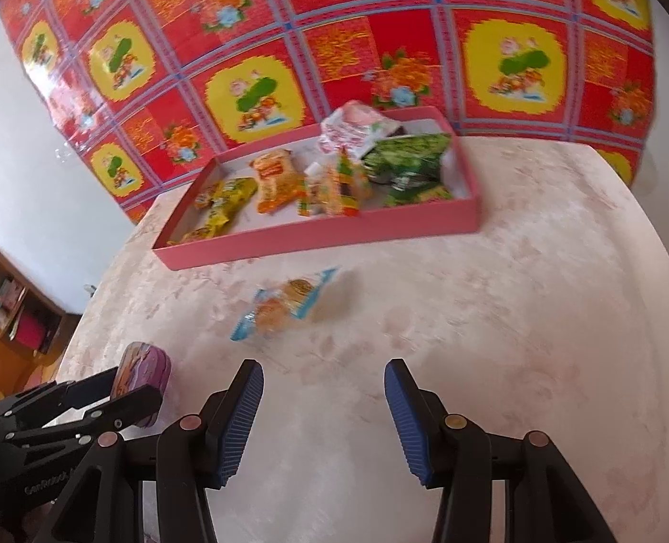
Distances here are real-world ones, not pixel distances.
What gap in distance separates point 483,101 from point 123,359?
1.321 feet

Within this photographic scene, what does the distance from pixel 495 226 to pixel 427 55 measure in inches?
7.29

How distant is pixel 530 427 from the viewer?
0.341 feet

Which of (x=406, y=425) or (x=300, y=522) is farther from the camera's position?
(x=300, y=522)

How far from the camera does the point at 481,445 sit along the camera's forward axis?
2.41 inches

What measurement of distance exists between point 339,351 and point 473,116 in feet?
0.923

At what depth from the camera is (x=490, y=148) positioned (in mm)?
249

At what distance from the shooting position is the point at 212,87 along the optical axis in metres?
0.273

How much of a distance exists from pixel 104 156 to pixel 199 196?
260 millimetres

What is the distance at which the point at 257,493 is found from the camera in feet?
0.386

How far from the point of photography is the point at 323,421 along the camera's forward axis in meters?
0.138

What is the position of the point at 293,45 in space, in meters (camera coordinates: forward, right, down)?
(0.232, -0.039, -0.232)

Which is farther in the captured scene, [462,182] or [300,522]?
[462,182]

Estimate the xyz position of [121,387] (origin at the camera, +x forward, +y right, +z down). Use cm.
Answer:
(15.0, -14.6, 7.7)

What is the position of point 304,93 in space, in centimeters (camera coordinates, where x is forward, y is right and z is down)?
(27.7, -3.1, -19.6)

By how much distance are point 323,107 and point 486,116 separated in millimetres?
181

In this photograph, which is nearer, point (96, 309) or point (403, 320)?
point (403, 320)

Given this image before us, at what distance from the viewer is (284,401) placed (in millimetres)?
150

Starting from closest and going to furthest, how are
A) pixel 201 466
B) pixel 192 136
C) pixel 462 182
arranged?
pixel 201 466, pixel 462 182, pixel 192 136

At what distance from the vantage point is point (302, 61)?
24.6 centimetres

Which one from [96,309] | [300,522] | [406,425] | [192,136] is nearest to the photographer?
[406,425]

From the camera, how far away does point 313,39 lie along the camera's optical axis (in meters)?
0.225

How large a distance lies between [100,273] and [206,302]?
2.711 feet
